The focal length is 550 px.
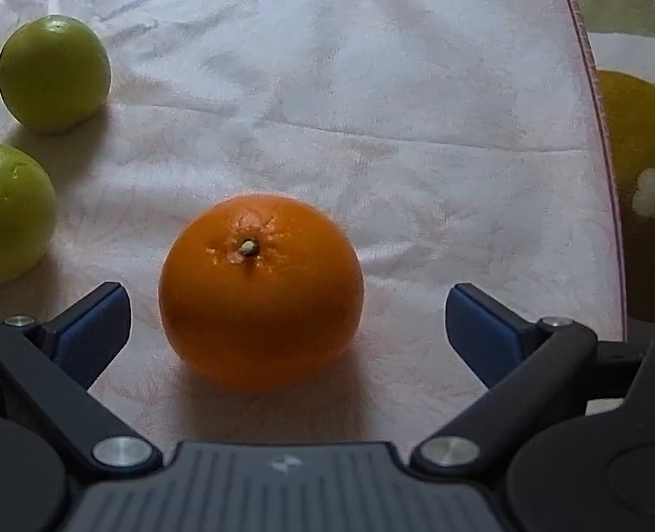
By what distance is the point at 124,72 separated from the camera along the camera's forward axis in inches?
9.75

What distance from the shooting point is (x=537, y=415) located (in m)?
0.07

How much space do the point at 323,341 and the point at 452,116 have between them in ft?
0.47

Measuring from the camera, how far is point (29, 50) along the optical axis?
0.654ft

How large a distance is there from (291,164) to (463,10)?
0.457 ft

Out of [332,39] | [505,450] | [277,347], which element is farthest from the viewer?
[332,39]

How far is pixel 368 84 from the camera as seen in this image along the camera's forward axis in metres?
0.24

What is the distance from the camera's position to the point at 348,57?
254 mm

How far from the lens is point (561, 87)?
0.24 metres

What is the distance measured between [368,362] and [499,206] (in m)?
0.08

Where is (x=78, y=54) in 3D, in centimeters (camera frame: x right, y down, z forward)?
(-10.5, -8.6, 20.5)

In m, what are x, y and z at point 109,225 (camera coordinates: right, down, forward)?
(-0.084, -0.014, 0.205)

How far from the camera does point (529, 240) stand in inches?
7.83

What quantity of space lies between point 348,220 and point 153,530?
0.17 meters

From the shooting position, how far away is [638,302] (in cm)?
50.2

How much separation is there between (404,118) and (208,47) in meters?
0.11

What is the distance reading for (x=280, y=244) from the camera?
12.8 cm

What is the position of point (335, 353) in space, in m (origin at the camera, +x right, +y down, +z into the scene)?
(0.002, 0.022, 0.136)

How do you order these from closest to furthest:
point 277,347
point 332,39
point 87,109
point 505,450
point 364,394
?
point 505,450 < point 277,347 < point 364,394 < point 87,109 < point 332,39

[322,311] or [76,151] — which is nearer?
[322,311]

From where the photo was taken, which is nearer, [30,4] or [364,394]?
[364,394]

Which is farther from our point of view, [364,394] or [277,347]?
[364,394]

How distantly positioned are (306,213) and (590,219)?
0.12 metres
